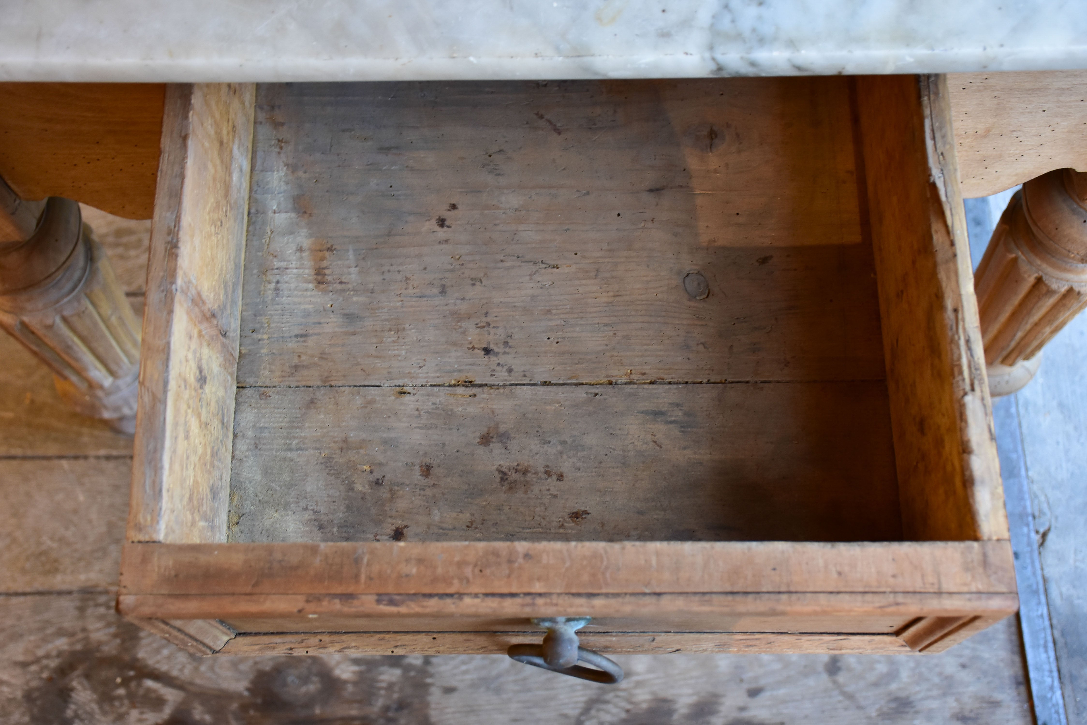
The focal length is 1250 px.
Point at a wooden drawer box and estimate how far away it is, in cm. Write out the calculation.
Location: (562, 370)
Edge pixels: (145, 370), (980, 376)
Size in the image = √((980 - 145)² + (376 - 370)²) = 835 px
True size ≈ 43.5 cm
Depth = focal length × true size / size in the image = 1250 × 43.5 / 835 = 65.1 cm
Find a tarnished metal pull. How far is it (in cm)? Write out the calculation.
Location: (566, 652)
Edge pixels: (511, 645), (622, 673)
Size in the image = √((622 - 511)² + (673 - 645)²) = 114 px
True size ≈ 5.2 cm
Depth = focal length × true size / size in the image = 1250 × 5.2 / 114 = 57.0 cm
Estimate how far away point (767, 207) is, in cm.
68.5
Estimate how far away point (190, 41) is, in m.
0.56
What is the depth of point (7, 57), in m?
0.56
